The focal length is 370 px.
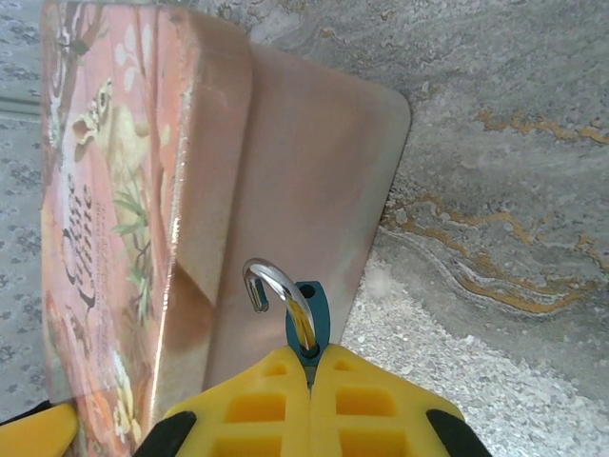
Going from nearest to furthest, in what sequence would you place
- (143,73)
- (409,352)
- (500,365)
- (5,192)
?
(143,73) < (500,365) < (409,352) < (5,192)

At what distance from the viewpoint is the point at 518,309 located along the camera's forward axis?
110 mm

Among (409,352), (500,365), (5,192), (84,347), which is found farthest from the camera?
(5,192)

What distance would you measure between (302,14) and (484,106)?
0.096 m

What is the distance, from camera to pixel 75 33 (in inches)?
5.48

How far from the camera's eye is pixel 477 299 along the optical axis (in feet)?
0.389

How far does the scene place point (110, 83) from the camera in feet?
0.366

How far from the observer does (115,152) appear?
0.369ft

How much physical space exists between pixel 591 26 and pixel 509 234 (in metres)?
0.057

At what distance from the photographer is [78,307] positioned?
0.537ft

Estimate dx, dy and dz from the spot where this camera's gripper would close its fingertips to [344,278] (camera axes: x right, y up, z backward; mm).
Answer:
(14, 16, -50)

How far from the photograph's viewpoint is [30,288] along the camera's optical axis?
610 mm

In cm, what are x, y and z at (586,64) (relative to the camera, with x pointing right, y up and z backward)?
(7.2, 4.2, -9.4)

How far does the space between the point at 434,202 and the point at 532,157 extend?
32 millimetres

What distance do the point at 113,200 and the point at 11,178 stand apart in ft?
2.182

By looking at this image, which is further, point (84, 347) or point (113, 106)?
point (84, 347)

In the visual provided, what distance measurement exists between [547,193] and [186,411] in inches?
4.12

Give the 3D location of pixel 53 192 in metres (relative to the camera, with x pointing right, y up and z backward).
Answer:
(-0.124, 0.017, -0.181)

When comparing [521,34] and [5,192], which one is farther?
[5,192]

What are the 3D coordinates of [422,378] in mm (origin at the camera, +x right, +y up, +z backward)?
(43, -55, -135)

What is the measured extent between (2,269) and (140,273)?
658 mm

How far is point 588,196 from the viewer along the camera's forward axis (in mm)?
96

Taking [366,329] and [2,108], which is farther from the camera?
[2,108]

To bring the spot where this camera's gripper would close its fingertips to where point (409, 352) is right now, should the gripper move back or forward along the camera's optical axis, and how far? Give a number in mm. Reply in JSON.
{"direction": "forward", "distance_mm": 45}

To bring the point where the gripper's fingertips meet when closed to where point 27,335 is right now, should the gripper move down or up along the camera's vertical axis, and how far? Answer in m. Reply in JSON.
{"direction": "down", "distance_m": 0.139}

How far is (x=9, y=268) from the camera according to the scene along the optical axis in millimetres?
596

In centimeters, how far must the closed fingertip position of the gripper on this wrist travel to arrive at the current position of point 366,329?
6.4
